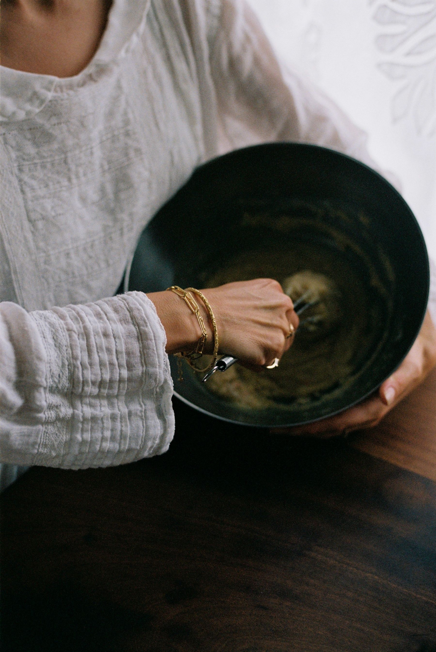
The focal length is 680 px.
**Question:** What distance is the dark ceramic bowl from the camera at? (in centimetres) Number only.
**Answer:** 74

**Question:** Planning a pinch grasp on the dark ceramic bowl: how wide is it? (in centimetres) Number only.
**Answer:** 29

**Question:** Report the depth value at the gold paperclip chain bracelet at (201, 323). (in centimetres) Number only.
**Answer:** 56

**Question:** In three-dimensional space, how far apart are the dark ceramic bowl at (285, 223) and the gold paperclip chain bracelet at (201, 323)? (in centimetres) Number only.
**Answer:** 22

